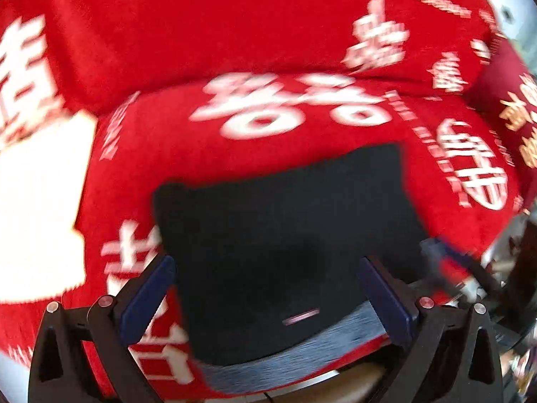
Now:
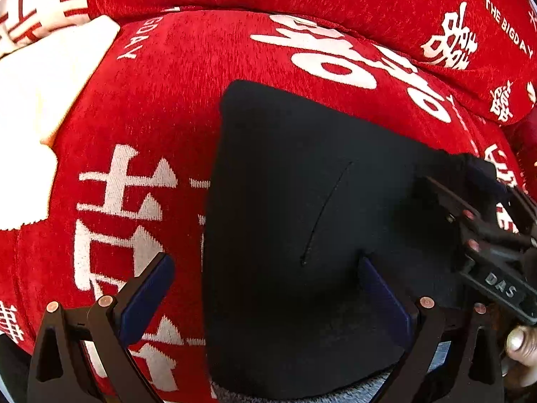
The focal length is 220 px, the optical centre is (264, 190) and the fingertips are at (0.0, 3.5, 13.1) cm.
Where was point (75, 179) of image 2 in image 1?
[100, 250]
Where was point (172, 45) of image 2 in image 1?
[138, 137]
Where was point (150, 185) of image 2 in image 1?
[150, 245]
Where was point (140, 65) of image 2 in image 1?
[120, 159]
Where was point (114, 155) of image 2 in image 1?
[123, 229]
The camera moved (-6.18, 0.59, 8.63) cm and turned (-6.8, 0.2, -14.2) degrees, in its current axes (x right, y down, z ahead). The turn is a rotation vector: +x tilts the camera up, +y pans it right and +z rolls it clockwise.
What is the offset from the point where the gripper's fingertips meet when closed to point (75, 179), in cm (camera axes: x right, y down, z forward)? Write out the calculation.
Same point in image 1: (100, 250)
Lens distortion: too large to triangulate
Depth by eye ≈ 13.2 cm
Right of the camera ≈ -15.7 cm
Down from the camera ≈ -0.9 cm
From the fingertips = (right, down, depth) - fingertips = (-15.7, -0.9, 13.2) - (0.0, 3.5, 13.1) = (-15.7, -4.4, 0.1) cm
Would closing now pinch that exact spot? no
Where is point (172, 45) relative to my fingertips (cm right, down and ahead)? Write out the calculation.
Same point in image 1: (138, 137)
Lens distortion: too large to triangulate
Depth by eye ≈ 20.4 cm
Right of the camera ≈ -11.1 cm
Down from the camera ≈ -17.4 cm
From the fingertips = (right, down, depth) - fingertips = (-11.1, -17.4, 20.4) - (0.0, 3.5, 13.1) = (-11.1, -20.9, 7.3) cm
Would closing now pinch that exact spot? no
